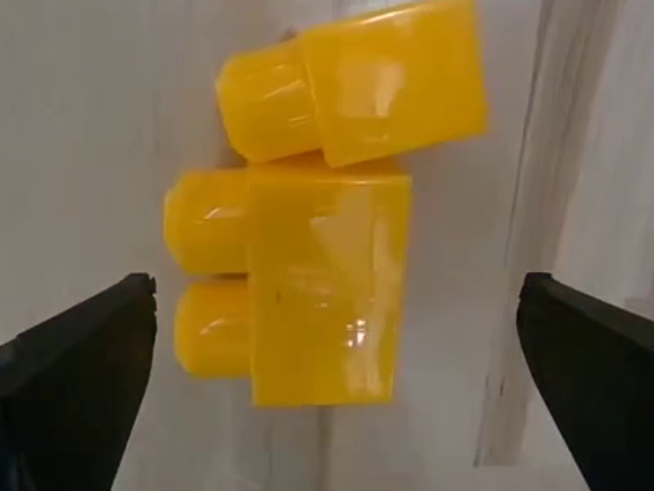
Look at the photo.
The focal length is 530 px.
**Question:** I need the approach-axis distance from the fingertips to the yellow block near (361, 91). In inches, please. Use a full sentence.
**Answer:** The remaining forward travel before the fingers are even with the yellow block near (361, 91) is 0.7 inches.

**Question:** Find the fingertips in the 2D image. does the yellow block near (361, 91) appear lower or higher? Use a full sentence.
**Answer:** The yellow block near (361, 91) is higher in the 2D image.

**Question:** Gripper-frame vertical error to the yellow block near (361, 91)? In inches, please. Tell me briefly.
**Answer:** The gripper should go 1.6 inches up.

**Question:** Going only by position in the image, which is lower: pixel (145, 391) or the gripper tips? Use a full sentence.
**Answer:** Pixel (145, 391) is lower in the image.

